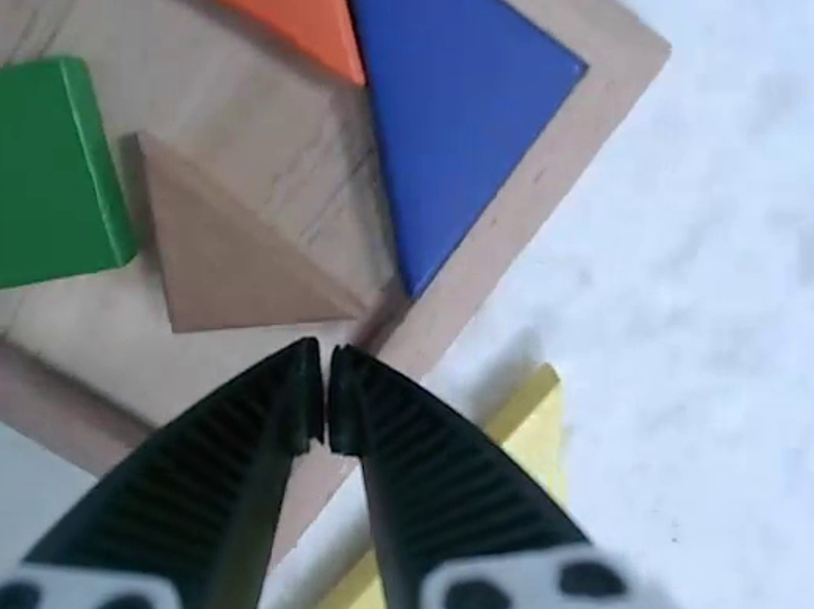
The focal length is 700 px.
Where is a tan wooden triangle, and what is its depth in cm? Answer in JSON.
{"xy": [232, 250], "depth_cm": 12.4}
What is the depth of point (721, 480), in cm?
14.1
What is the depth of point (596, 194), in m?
0.127
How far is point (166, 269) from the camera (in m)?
0.125
